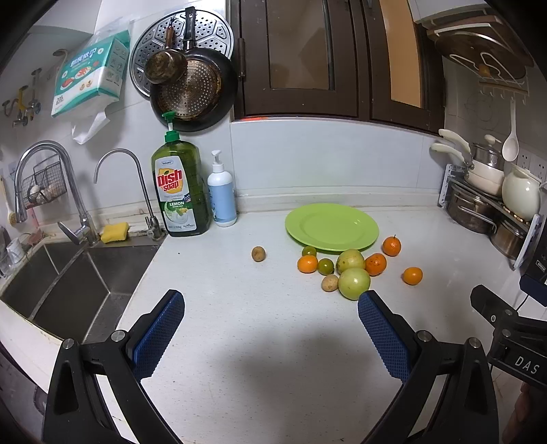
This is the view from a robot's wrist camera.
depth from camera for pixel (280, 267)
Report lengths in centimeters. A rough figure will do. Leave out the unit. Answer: 38
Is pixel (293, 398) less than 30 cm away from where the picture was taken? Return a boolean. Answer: true
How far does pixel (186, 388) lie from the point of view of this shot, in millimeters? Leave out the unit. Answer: 185
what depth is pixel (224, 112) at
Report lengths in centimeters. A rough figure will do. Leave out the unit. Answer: 44
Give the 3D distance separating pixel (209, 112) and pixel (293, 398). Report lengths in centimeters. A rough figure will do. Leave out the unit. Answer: 55
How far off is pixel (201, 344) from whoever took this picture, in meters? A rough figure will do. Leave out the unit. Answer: 0.24
